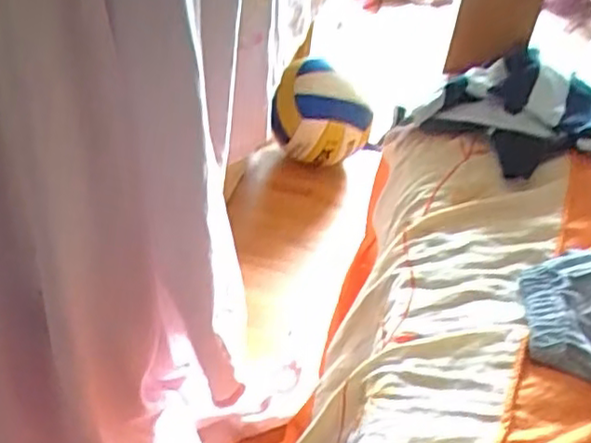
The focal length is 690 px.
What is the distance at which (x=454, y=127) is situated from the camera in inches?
26.69

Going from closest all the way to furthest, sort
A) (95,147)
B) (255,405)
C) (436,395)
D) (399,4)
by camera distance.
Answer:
(436,395) → (95,147) → (255,405) → (399,4)

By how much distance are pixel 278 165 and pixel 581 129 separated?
2.240 ft

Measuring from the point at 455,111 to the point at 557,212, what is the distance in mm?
146

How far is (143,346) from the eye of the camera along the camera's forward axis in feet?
2.104

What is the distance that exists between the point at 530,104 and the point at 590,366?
29.1cm

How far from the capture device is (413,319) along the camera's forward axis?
50.6cm

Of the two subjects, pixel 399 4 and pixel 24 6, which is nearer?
pixel 24 6

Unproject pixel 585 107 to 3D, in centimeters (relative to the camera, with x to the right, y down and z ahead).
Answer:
(29.0, -11.4, 68.1)

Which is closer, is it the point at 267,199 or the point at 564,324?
the point at 564,324

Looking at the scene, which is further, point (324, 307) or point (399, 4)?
point (399, 4)

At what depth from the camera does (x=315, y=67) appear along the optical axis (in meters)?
1.225

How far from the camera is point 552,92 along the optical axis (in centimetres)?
66.7

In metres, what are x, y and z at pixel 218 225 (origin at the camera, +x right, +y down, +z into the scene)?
(-0.069, 0.004, 0.613)

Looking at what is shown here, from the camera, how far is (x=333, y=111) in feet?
3.738

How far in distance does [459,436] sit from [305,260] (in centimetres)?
66.7

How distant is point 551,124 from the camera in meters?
0.667

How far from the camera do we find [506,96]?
0.660 m

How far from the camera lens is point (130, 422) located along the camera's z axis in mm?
661

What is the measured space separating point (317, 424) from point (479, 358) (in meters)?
0.127

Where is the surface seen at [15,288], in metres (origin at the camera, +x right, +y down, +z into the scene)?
(-0.226, 0.054, 0.560)

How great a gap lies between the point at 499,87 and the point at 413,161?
10.7 centimetres

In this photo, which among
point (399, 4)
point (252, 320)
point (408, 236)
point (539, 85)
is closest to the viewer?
point (408, 236)
